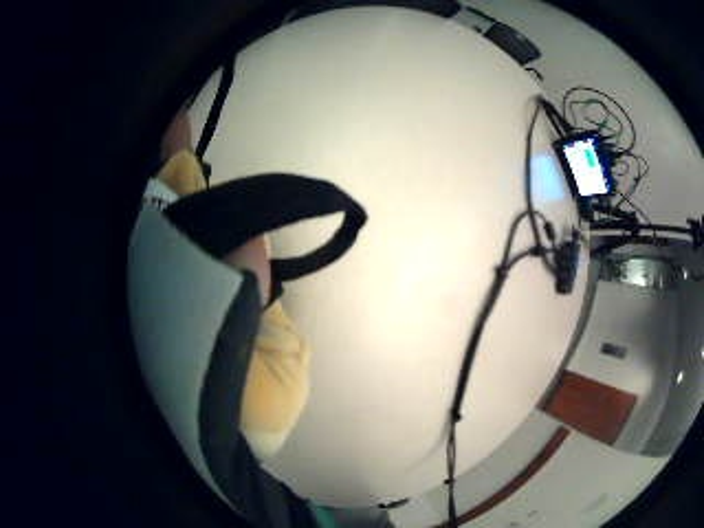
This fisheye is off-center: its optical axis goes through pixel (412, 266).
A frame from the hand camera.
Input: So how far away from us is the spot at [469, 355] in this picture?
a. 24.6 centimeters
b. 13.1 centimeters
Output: b
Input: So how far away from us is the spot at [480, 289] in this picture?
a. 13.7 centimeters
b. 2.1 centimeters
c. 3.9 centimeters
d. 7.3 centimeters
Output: a
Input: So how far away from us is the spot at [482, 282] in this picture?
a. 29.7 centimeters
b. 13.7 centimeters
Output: b
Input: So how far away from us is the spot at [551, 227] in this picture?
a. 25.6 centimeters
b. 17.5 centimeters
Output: b
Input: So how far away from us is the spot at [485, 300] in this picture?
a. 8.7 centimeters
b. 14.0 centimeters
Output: b
